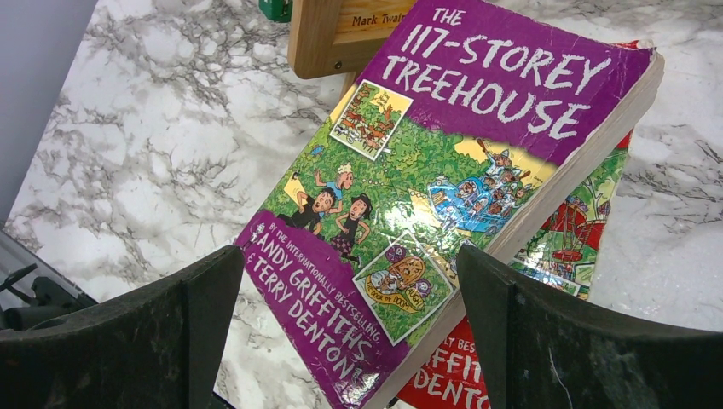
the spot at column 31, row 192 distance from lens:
22in
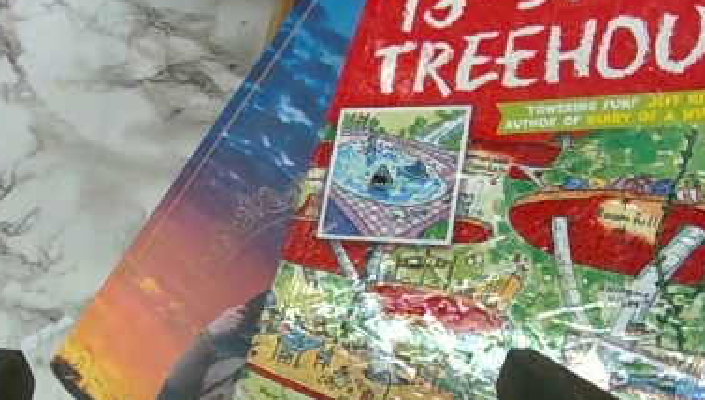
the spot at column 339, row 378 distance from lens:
8in
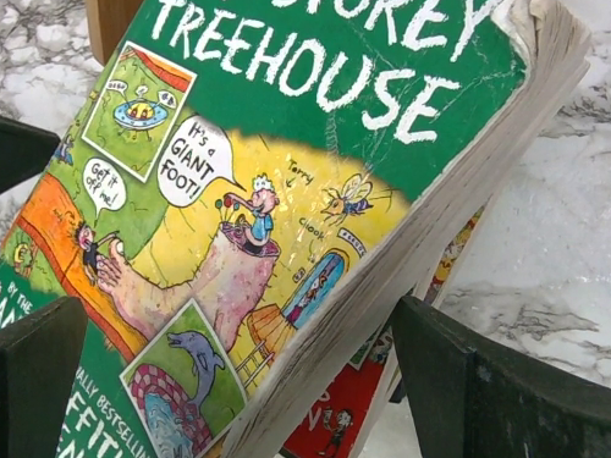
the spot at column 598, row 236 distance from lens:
12in
